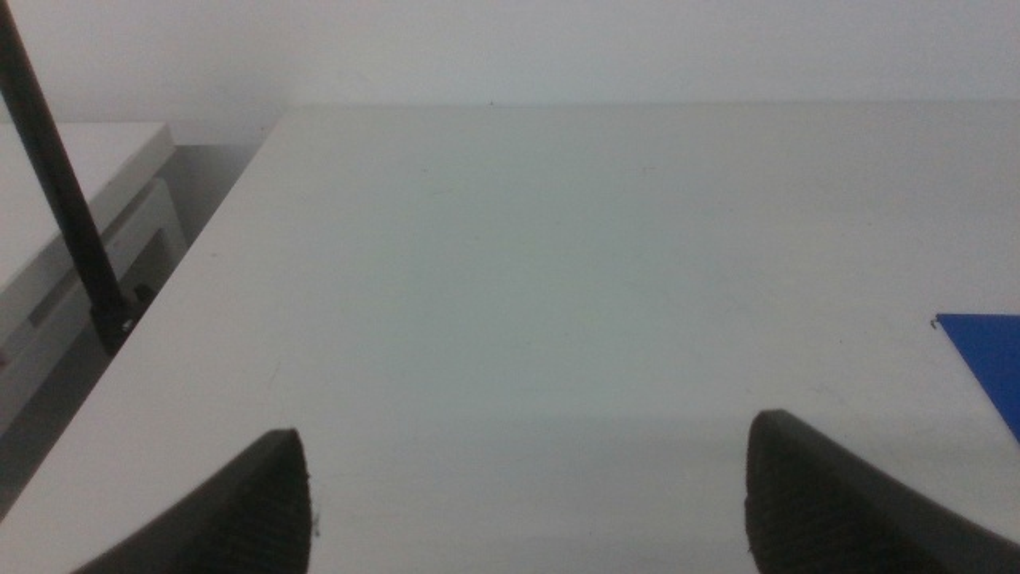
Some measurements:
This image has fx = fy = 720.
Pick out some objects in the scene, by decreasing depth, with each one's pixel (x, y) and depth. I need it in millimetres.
black metal pole: [113, 314], 448 mm
white table: [43, 306], 445 mm
white table: [494, 340], 358 mm
blue flat sheet: [990, 345], 346 mm

